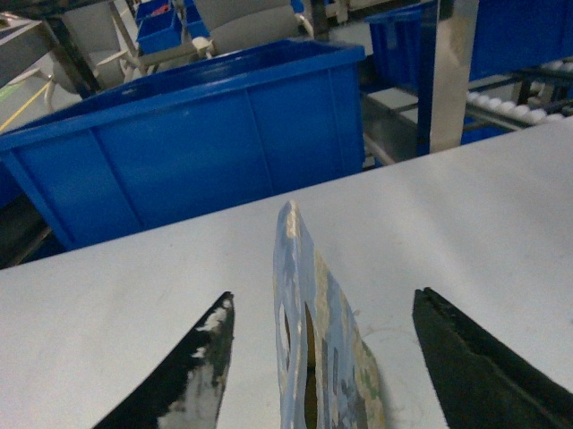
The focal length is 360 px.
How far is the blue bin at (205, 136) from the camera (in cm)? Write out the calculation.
True size ~ 44.0 cm
Opposite edges: (22, 186), (358, 95)
Apparent size = sqrt((358 - 22)**2 + (186 - 95)**2) = 348 px
Depth = focal length * true size / apparent size = 360 * 44.0 / 348 = 45.5 cm
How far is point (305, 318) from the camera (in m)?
0.14
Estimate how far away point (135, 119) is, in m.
0.42
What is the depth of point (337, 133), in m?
0.47
